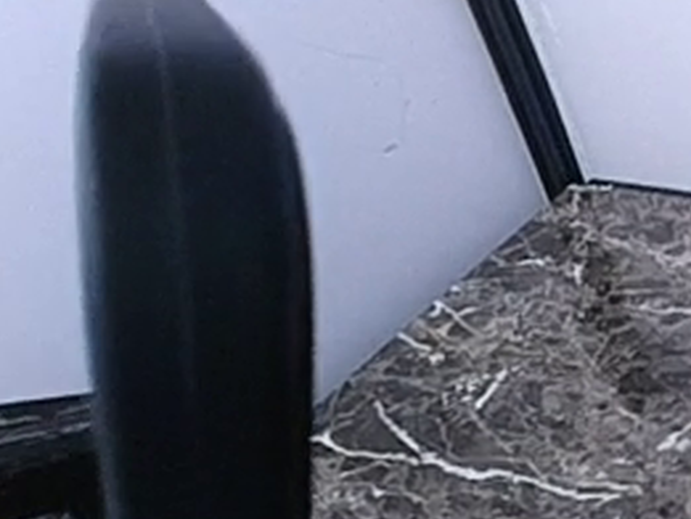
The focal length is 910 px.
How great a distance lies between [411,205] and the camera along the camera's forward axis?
79.3cm

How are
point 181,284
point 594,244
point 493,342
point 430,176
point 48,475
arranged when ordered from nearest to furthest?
1. point 181,284
2. point 48,475
3. point 493,342
4. point 594,244
5. point 430,176

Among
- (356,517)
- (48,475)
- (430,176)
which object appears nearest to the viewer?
(48,475)

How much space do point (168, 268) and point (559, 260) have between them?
27.21 inches

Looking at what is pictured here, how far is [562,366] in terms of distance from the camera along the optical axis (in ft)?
1.968

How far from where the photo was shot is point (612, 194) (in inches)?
30.27

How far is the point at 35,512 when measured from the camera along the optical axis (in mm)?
118

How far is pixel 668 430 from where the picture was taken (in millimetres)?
503

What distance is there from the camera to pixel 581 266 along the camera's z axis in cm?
69.3

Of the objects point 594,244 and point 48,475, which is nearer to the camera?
point 48,475

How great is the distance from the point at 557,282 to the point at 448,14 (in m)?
0.267

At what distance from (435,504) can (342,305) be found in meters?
0.255

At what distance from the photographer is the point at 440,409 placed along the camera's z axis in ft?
2.039

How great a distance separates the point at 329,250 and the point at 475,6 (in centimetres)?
26.0

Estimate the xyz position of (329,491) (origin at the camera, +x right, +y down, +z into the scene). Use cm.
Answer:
(-1.2, 15.6, 60.2)

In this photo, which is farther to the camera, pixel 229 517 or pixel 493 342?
pixel 493 342

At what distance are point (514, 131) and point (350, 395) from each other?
31.9cm

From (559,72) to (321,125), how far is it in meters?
0.227

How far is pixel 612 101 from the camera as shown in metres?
0.763

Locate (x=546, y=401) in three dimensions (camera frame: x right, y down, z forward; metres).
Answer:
(0.131, 0.091, 0.577)

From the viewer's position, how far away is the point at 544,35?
2.569 feet

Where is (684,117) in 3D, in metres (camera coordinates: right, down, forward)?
(0.274, -0.122, 0.705)

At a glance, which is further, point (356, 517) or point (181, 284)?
point (356, 517)
